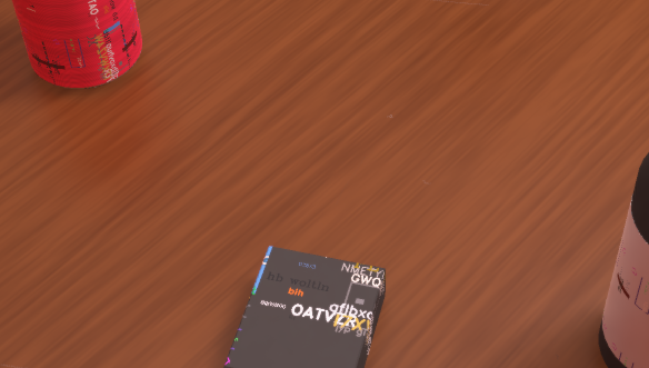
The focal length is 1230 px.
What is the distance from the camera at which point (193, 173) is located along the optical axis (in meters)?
0.732

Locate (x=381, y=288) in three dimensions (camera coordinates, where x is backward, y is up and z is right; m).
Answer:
(-0.650, -0.055, 0.030)

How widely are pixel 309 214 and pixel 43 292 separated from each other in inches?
6.16

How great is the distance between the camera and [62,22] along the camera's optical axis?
2.411 ft

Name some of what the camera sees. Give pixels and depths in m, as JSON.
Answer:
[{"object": "box", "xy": [306, 332], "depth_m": 0.624}]

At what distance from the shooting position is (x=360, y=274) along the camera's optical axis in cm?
64.7

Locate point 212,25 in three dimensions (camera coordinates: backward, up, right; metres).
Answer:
(-0.818, 0.106, -0.074)

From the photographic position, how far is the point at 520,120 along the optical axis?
2.466 feet

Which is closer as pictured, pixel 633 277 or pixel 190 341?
pixel 633 277

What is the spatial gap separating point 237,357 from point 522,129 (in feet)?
0.793

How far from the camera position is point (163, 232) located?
70.3 centimetres

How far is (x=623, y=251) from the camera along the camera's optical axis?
581 millimetres

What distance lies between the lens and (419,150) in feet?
2.422

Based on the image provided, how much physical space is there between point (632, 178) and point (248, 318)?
246 mm

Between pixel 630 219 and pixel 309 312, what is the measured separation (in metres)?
0.170

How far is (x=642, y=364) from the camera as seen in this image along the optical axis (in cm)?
60.6
